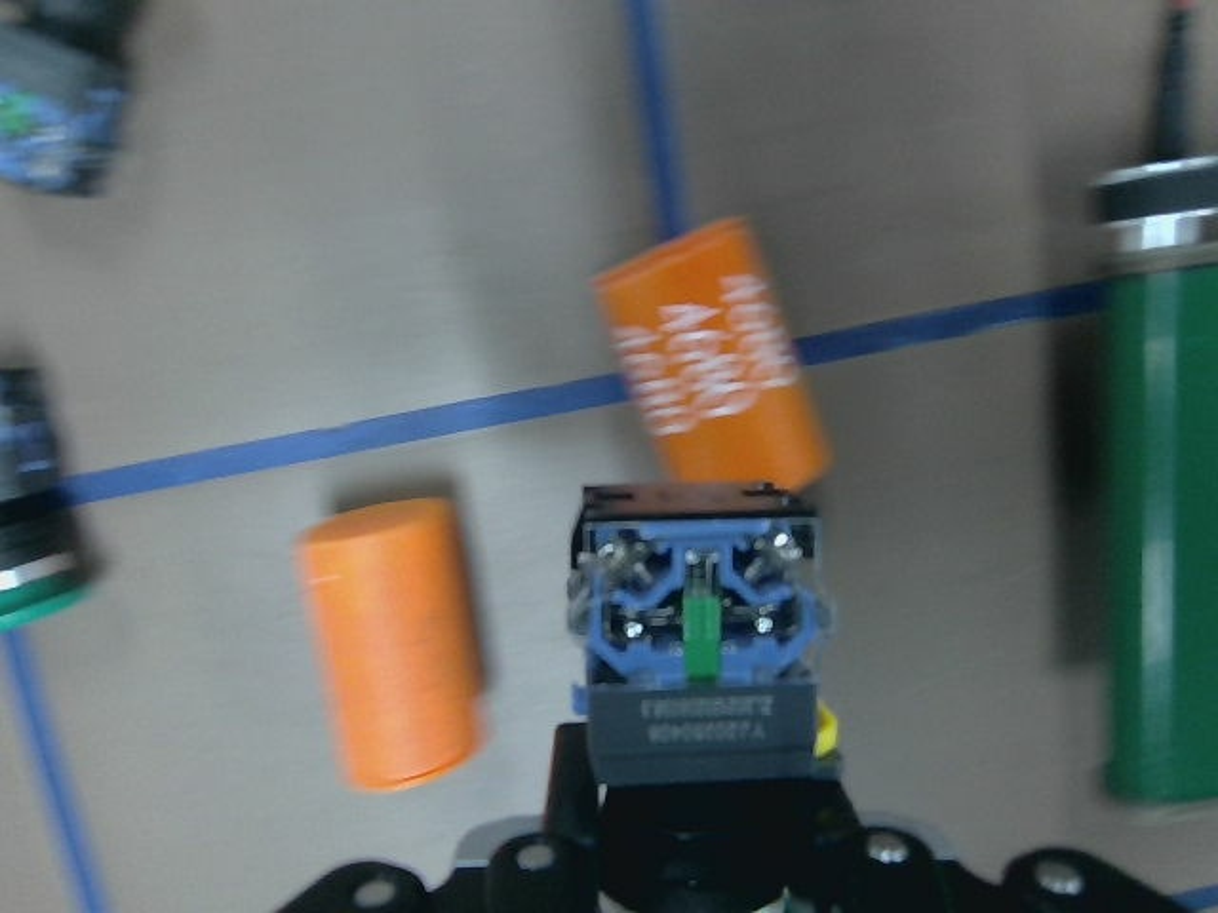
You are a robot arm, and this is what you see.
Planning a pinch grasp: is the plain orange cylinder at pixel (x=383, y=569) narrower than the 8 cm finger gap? Yes.
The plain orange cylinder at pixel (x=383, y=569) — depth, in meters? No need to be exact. 0.27 m.
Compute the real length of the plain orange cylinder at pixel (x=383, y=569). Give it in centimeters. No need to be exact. 9 cm.
